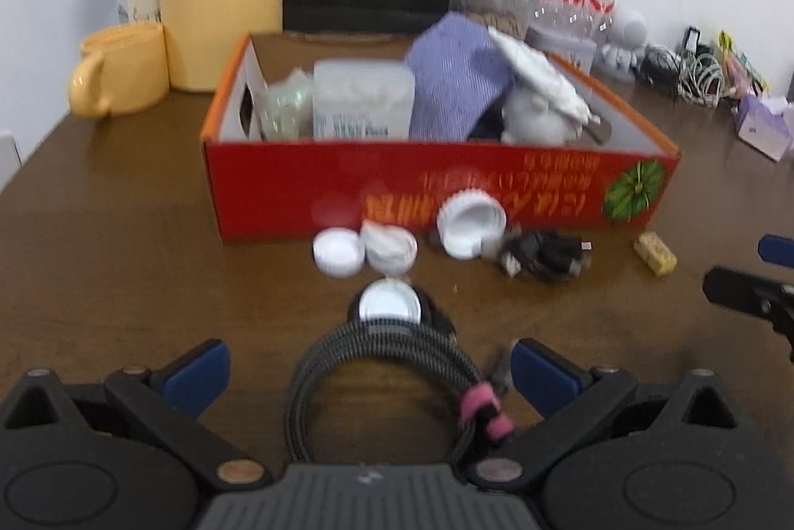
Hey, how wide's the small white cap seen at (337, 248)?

2.9cm.

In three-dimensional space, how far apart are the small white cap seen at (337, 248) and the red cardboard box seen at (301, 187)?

4.0cm.

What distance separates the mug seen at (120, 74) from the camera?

37.2cm.

